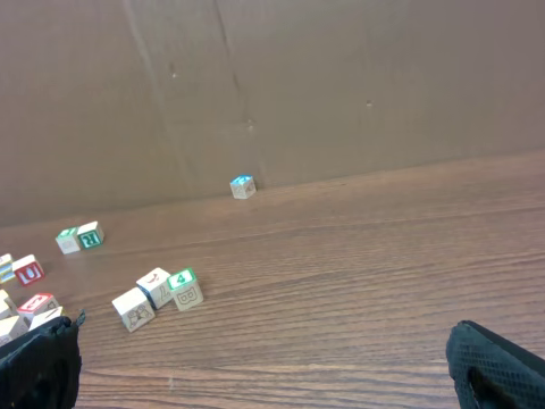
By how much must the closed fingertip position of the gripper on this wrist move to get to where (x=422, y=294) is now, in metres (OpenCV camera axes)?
(0.140, 0.050, 0.247)

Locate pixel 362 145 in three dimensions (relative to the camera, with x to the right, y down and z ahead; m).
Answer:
(0.145, -0.094, 0.590)

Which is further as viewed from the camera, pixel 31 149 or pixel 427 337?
pixel 31 149

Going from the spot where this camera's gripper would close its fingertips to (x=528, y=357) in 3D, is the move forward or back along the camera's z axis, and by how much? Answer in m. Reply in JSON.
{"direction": "back", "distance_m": 0.022}

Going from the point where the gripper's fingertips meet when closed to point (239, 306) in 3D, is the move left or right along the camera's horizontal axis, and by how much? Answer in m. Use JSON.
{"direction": "left", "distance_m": 0.035}

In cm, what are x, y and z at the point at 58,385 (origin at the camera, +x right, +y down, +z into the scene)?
(-4.8, 4.1, 8.2)

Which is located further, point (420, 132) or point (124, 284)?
point (420, 132)

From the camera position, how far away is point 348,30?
516 millimetres

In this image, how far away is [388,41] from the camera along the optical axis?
513 millimetres

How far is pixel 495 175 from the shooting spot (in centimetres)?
50.3

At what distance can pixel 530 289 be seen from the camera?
1.043ft

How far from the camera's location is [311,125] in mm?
590

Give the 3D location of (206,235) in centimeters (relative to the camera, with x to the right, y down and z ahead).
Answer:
(-9.8, 4.6, 54.8)

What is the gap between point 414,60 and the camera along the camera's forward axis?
51.9 centimetres

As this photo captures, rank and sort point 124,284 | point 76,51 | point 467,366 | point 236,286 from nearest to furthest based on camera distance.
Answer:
1. point 467,366
2. point 236,286
3. point 124,284
4. point 76,51

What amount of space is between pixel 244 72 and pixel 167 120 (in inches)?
6.41

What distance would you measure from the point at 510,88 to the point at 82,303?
0.645 metres

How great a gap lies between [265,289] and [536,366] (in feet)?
1.130

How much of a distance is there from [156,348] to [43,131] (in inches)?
21.39

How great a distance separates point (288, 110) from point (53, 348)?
542mm

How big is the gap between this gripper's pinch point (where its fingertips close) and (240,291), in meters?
0.325

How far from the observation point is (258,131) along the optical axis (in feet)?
2.003

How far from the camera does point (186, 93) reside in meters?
0.604

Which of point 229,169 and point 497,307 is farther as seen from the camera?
point 229,169

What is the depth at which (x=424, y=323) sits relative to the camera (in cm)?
31.3

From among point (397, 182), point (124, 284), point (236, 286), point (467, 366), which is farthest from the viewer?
point (397, 182)

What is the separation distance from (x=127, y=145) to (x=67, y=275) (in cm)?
25.3
